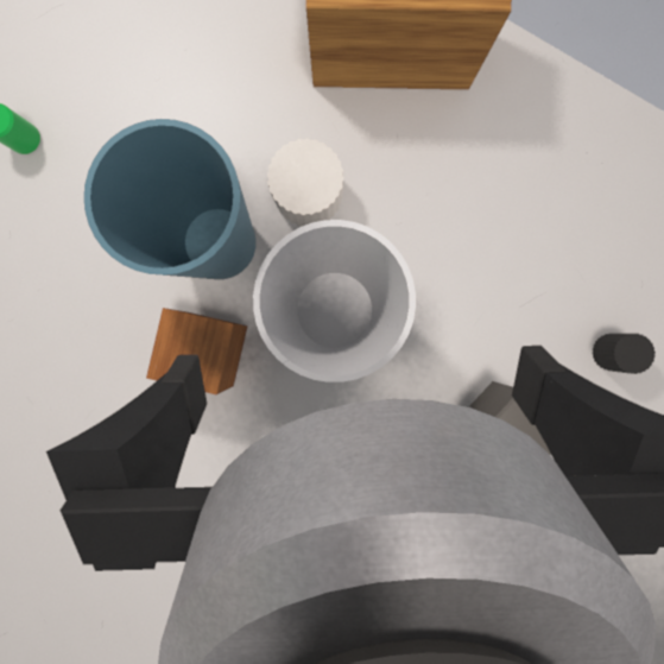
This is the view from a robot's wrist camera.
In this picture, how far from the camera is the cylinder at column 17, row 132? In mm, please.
That's 261 mm.
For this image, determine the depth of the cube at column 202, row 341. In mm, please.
Maybe 238 mm.
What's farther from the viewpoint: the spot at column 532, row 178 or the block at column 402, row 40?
The spot at column 532, row 178 lies farther out.
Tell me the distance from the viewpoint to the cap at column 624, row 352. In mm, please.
Somewhere near 254 mm.
